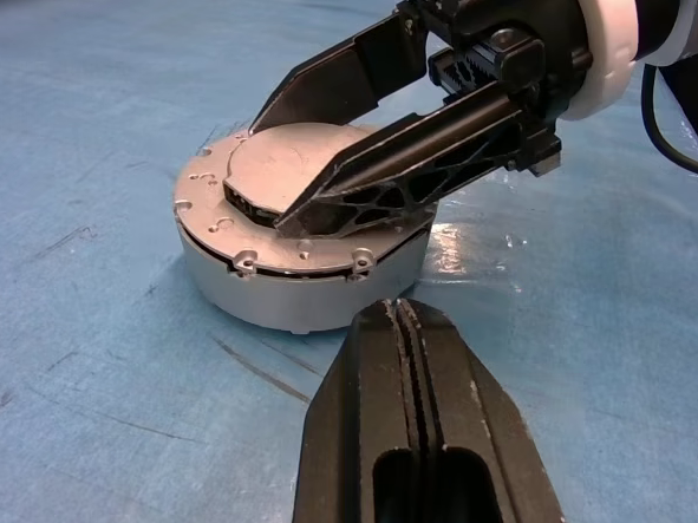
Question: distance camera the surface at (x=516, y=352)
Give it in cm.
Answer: 16.0 cm

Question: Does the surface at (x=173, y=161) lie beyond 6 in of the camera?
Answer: yes

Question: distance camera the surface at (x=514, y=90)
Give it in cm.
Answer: 12.6 cm

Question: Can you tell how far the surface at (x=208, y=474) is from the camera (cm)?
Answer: 12.4 cm

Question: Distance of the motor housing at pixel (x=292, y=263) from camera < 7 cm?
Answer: no

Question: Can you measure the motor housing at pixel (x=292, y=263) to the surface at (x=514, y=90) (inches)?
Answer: 3.1 in

